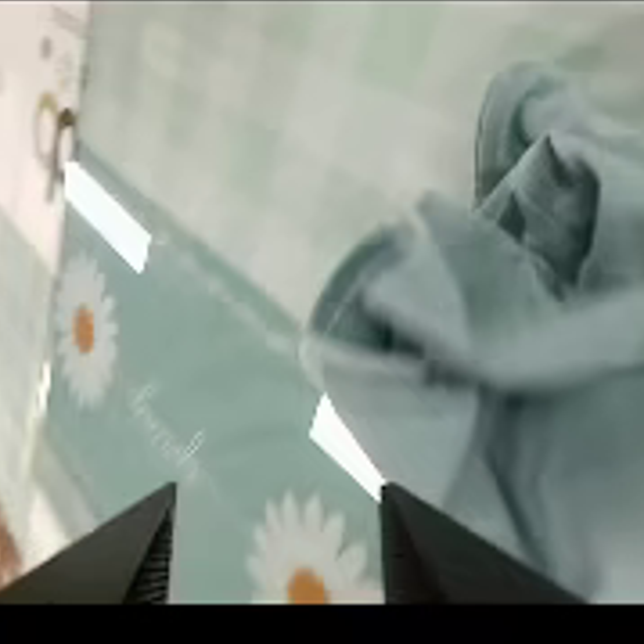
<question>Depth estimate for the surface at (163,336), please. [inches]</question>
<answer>It's about 21.3 inches away.</answer>
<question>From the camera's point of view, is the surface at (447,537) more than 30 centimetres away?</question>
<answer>no</answer>
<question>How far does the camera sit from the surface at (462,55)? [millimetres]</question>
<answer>328 millimetres or so.</answer>
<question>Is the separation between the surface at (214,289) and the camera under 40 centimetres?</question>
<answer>no</answer>
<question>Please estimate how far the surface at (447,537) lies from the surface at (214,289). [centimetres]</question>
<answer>~34.4 centimetres</answer>
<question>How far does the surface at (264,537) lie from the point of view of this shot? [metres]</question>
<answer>Looks like 0.452 metres.</answer>
